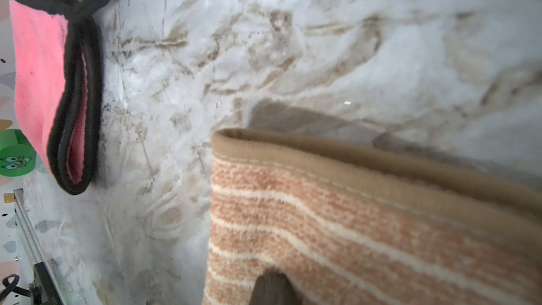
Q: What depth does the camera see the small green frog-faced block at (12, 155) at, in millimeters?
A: 319
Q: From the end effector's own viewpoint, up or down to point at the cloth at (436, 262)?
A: up
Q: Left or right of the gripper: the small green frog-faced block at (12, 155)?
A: left
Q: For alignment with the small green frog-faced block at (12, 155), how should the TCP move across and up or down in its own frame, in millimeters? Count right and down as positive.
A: [-371, 50]
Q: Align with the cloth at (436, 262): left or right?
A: right
